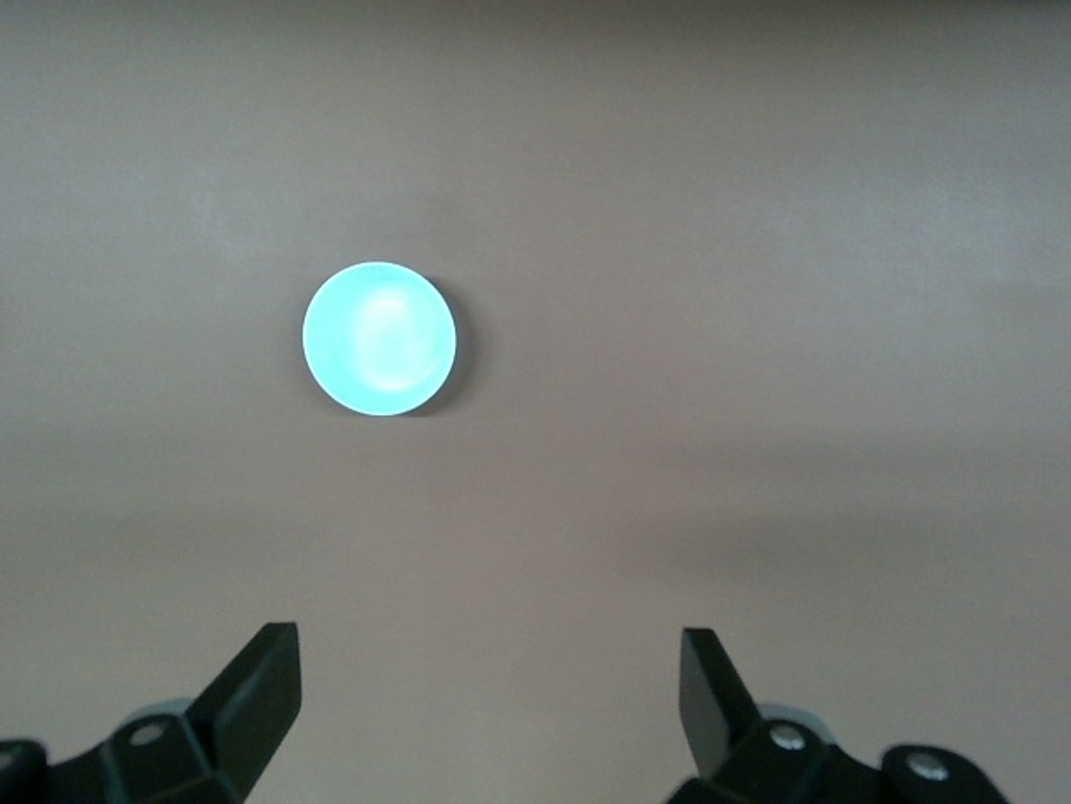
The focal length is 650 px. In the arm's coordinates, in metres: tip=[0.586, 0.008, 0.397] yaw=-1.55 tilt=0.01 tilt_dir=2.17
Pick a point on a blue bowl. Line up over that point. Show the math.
Blue bowl: at (380, 335)
Where the gripper would land: (526, 417)
Offset right in the picture ~ -0.122 m
Offset up in the picture ~ 0.074 m
Picture right, in the arm's axes = (cos(yaw), sin(yaw)) = (cos(-1.55), sin(-1.55)) = (0.021, -1.000)
Picture up, in the arm's axes = (-sin(yaw), cos(yaw)) = (1.000, 0.021)
Move = offset right * picture right + offset up * picture up = -0.122 * (0.021, -1.000) + 0.074 * (1.000, 0.021) = (0.071, 0.124) m
Target = tip + move = (0.586, 0.008) + (0.071, 0.124) = (0.657, 0.132) m
Length of the move = sqrt(0.071**2 + 0.124**2) = 0.143 m
Lined up before moving (within 0.02 m)? 0.143 >= 0.02, so no
